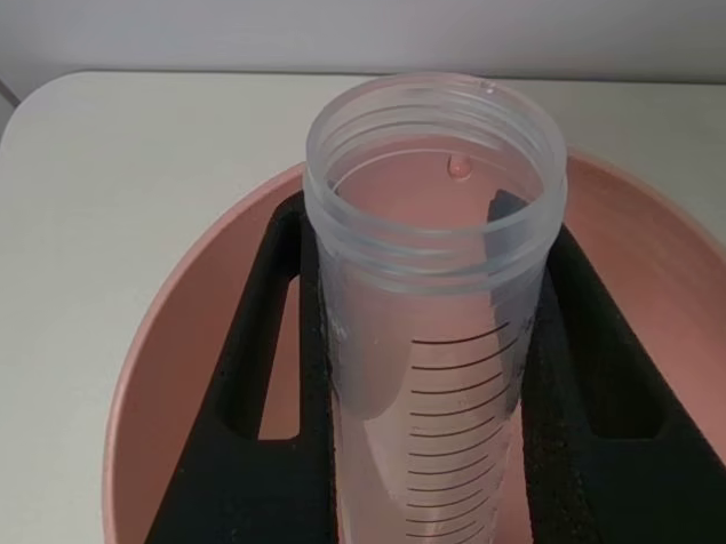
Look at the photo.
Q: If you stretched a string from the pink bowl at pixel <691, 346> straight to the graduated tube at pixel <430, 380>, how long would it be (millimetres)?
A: About 99 mm.
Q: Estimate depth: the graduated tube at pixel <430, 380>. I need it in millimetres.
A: About 106 mm.
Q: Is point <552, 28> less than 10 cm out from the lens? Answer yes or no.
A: No.
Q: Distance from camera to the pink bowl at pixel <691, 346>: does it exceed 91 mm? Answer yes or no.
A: Yes.
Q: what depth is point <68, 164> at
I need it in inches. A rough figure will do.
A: About 11 in.
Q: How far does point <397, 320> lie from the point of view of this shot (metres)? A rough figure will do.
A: About 0.10 m.
